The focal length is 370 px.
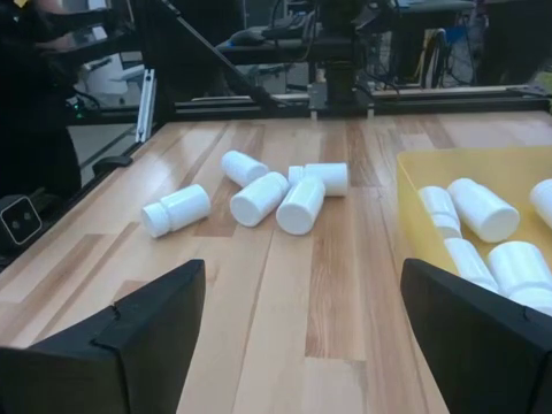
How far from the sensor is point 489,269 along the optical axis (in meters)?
0.304

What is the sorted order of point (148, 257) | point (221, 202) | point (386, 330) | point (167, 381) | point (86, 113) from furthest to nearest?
point (86, 113)
point (221, 202)
point (148, 257)
point (386, 330)
point (167, 381)

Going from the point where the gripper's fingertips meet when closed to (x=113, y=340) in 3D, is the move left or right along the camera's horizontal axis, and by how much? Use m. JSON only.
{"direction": "left", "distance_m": 0.035}

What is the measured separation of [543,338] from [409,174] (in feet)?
1.187

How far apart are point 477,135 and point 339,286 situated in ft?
1.389

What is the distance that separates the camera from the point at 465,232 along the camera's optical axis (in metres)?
0.378

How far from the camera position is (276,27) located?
1.286m

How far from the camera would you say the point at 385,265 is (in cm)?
35.0

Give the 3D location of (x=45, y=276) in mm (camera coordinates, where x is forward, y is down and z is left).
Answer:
(364, 69, 230)

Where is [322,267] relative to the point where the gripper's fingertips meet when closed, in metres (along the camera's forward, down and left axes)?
(0.245, 0.038, -0.035)

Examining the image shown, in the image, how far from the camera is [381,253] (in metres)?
0.365

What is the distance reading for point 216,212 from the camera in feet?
1.478

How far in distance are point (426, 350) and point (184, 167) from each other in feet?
1.704

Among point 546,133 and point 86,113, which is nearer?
point 546,133

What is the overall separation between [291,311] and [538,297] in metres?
0.177

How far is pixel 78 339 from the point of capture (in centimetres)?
6.0

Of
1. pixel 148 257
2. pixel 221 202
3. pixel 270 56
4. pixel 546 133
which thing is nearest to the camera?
pixel 148 257

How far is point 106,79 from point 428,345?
387.4 centimetres

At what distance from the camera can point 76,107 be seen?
0.837m

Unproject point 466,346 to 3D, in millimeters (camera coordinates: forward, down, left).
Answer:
(76, 28, -39)

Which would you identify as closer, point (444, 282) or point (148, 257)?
point (444, 282)

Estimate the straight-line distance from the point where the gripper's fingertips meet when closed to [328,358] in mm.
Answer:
185

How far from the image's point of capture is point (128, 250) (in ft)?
1.292

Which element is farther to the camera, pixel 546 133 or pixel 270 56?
pixel 270 56

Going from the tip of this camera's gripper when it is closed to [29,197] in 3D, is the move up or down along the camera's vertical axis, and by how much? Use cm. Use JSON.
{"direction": "up", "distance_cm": 3.1}

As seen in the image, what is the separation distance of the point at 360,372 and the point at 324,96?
57.1 cm

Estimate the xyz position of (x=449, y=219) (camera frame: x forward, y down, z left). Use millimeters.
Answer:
(339, 11, -156)
